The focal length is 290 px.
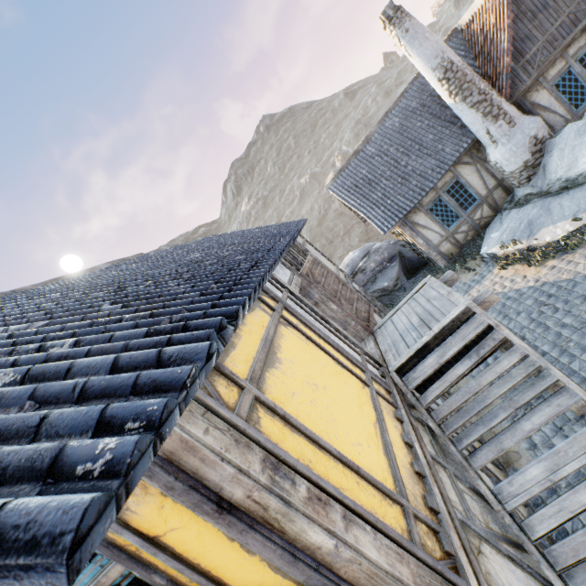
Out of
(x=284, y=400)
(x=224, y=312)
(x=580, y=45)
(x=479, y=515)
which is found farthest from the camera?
(x=580, y=45)

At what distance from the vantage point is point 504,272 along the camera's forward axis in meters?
9.31

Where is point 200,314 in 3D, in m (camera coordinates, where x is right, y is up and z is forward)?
(-0.61, -0.14, 1.91)

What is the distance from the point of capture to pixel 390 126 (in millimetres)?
12406

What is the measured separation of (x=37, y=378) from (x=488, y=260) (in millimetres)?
12235

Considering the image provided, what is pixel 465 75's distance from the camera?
9.30m

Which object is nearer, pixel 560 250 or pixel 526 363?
pixel 526 363

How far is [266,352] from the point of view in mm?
3012

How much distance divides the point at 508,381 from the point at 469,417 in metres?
0.73

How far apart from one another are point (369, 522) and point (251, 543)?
0.90 meters

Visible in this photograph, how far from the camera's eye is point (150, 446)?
90 centimetres

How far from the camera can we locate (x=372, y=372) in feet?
15.8

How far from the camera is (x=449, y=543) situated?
2.58 meters

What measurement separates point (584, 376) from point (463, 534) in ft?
15.8

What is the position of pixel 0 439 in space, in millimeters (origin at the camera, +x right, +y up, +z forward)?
(-1042, -524, 1044)

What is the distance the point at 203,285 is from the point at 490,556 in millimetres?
3892

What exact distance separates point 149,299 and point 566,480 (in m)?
6.80

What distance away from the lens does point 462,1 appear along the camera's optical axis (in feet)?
192

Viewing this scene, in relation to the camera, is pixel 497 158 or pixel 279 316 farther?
pixel 497 158

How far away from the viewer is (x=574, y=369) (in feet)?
18.9

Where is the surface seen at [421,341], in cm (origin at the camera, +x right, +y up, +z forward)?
(221, -83, 503)

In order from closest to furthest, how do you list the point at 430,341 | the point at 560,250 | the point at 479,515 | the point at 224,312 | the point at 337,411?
1. the point at 224,312
2. the point at 337,411
3. the point at 479,515
4. the point at 430,341
5. the point at 560,250

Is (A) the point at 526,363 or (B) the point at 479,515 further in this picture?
(A) the point at 526,363
